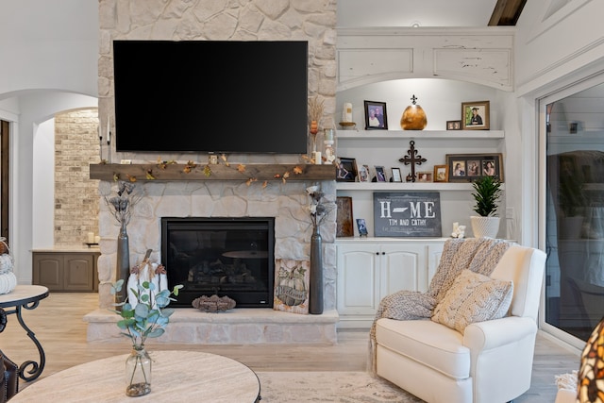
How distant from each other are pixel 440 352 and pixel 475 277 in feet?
2.02

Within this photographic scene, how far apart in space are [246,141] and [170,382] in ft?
8.20

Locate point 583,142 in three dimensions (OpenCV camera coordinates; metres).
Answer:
(2.27, -0.47, 3.90)

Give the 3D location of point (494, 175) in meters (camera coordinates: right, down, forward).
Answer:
(1.96, -0.27, 4.91)

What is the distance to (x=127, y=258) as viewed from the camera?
426cm

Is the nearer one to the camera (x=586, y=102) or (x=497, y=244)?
(x=497, y=244)

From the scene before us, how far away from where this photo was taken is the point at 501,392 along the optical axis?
107 inches

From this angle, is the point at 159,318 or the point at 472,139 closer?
the point at 159,318

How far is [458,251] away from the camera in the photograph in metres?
3.42

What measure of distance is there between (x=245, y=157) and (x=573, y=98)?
112 inches

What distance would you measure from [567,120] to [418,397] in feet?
8.89

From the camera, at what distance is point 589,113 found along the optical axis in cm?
382

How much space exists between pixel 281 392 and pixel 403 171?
2791mm

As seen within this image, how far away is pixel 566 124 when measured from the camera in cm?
414

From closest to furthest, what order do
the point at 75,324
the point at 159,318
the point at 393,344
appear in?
the point at 159,318 → the point at 393,344 → the point at 75,324

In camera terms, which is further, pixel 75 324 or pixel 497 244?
pixel 75 324

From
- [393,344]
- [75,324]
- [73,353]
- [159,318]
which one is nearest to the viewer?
[159,318]

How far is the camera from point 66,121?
672cm

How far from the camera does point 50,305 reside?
18.0ft

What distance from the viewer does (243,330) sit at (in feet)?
13.6

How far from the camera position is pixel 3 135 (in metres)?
6.27

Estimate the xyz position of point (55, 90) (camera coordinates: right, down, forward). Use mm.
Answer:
(-2689, -1213, 5266)

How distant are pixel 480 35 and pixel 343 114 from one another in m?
1.53
